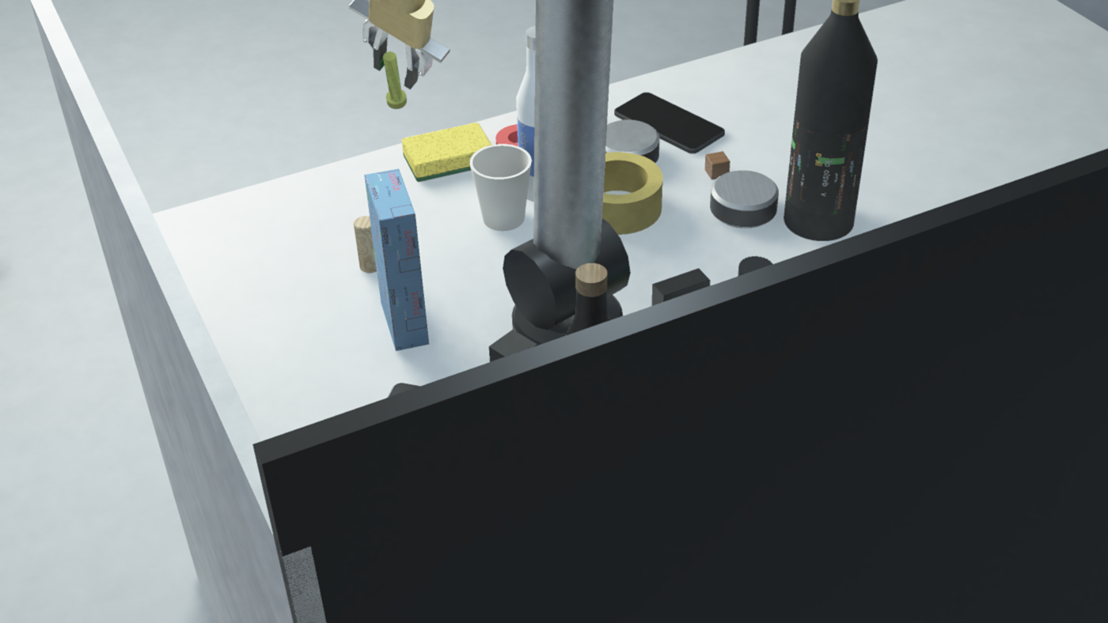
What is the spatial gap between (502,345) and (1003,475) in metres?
0.540

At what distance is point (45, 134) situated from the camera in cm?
324.9

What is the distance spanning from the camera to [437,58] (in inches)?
62.53

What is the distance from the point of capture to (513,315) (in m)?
1.593

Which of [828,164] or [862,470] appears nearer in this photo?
[862,470]

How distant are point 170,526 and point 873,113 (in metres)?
1.306

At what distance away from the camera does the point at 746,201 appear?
1747 millimetres

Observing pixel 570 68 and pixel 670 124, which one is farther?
pixel 670 124

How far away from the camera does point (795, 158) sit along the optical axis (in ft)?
5.549

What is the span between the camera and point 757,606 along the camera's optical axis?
1284 mm

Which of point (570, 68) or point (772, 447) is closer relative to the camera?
point (772, 447)

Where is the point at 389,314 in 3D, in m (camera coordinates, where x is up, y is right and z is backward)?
(-0.003, -0.184, -1.578)

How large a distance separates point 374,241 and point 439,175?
0.983ft

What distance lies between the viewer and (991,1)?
86.37 inches

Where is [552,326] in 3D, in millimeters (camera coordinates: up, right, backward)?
(-17, -2, -1531)

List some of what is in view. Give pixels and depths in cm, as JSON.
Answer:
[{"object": "cup", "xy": [502, 185], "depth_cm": 171.1}, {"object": "bolt", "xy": [393, 81], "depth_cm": 168.7}]

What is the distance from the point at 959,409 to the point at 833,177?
50.0cm

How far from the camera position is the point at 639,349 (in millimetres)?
1000
